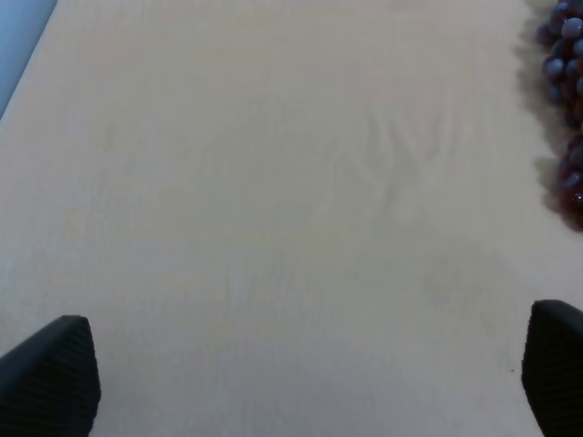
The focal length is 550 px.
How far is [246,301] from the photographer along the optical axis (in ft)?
1.27

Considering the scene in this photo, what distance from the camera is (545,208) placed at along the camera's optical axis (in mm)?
434

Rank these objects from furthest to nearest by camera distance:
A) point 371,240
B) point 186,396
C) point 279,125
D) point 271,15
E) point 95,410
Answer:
point 271,15, point 279,125, point 371,240, point 186,396, point 95,410

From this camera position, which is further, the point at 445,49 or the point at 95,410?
the point at 445,49

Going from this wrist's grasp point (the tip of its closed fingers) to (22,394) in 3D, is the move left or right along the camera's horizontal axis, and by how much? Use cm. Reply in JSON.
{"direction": "left", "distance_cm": 4.7}

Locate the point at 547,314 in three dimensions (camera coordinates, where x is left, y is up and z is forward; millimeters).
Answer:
(-50, -19, 110)

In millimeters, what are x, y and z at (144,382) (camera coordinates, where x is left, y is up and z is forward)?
(96, -104, 358)

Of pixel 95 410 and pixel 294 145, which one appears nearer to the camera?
pixel 95 410

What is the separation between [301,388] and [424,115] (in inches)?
10.26

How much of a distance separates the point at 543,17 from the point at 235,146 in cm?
34.1

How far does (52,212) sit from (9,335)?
0.10 metres

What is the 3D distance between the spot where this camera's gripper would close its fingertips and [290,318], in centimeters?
26.6

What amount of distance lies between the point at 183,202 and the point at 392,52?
0.818ft

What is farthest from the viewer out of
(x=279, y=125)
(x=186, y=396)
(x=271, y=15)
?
(x=271, y=15)

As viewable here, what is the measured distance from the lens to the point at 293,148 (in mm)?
464

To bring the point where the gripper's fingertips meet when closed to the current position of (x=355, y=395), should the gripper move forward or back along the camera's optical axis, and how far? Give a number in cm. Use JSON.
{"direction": "forward", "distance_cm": 23.5}

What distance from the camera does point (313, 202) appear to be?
1.426 ft

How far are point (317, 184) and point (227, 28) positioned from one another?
8.03 inches

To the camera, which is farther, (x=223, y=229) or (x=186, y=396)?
(x=223, y=229)

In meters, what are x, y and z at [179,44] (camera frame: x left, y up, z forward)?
(0.109, 0.167, 0.531)

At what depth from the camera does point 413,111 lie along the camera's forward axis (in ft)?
1.60

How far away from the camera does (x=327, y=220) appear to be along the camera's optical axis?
42.6 centimetres

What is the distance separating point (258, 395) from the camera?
1.163 feet

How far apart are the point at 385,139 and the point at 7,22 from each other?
1.172ft

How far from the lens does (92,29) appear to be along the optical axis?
0.54m

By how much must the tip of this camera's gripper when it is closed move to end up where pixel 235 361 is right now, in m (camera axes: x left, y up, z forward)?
(0.042, -0.066, 0.246)

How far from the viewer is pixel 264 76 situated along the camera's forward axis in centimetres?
50.9
